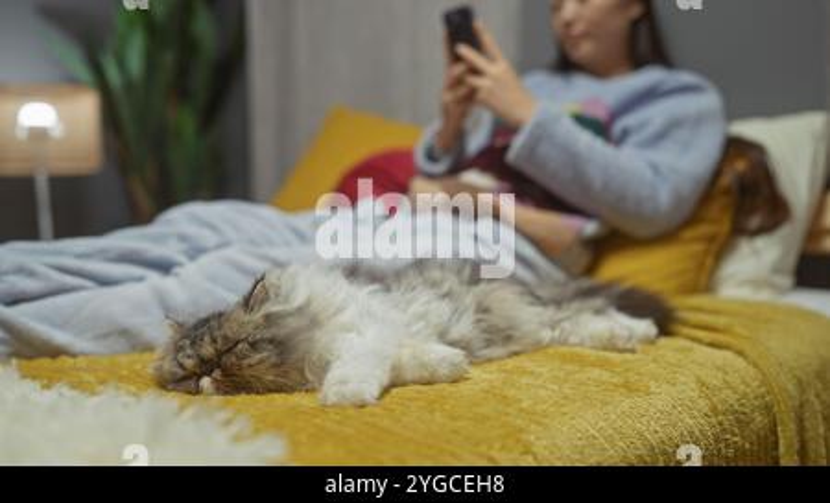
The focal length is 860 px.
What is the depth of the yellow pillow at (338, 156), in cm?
187.2
